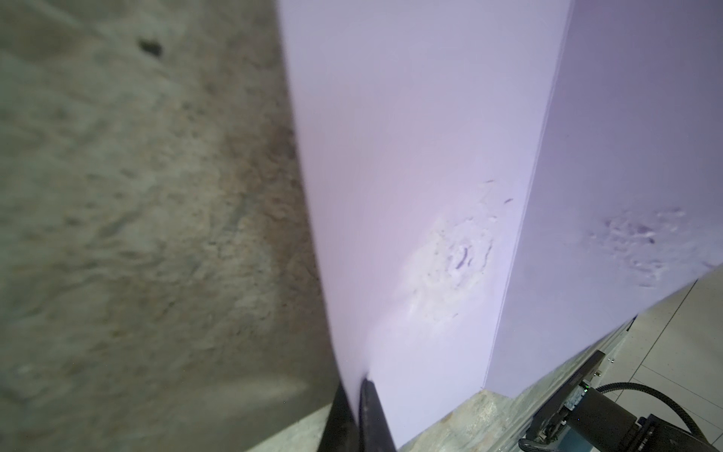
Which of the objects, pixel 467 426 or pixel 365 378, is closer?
pixel 365 378

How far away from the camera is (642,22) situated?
3.23 inches

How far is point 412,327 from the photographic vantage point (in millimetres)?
98

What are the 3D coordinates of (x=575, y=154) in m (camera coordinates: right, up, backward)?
(0.086, 0.031, -0.096)

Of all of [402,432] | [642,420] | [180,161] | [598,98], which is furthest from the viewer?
[642,420]

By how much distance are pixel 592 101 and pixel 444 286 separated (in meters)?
0.080

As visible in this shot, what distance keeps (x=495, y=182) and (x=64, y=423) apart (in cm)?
12.8

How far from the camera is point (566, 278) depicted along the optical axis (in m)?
0.118

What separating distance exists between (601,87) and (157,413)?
0.530 feet

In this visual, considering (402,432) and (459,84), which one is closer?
(459,84)

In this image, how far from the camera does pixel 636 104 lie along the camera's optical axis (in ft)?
0.304

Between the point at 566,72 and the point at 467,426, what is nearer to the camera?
the point at 566,72

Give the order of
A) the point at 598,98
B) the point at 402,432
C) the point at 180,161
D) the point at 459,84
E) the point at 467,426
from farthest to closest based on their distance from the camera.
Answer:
1. the point at 467,426
2. the point at 402,432
3. the point at 598,98
4. the point at 459,84
5. the point at 180,161

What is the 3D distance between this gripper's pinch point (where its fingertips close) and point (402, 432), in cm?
6.5

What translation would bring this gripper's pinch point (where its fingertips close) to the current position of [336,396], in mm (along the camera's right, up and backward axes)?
(-3, 6, 16)

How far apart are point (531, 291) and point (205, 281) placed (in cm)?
13.7

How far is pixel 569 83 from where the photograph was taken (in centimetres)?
8.5

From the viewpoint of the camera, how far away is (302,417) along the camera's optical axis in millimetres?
88

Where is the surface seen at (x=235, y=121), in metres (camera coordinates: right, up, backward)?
(-0.021, 0.021, -0.048)

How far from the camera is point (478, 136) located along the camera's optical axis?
0.076m

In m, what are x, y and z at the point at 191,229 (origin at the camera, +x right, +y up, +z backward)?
(-0.031, 0.002, -0.050)

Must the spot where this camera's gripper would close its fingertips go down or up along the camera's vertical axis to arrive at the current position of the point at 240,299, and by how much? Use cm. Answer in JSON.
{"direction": "up", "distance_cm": 3.8}

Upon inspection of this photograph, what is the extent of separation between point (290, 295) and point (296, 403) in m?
0.040

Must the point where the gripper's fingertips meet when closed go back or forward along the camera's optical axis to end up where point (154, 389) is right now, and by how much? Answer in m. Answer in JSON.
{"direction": "back", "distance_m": 0.036}

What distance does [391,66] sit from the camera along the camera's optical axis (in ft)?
0.181

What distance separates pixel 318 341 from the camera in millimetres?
78

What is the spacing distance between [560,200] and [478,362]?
9.0cm
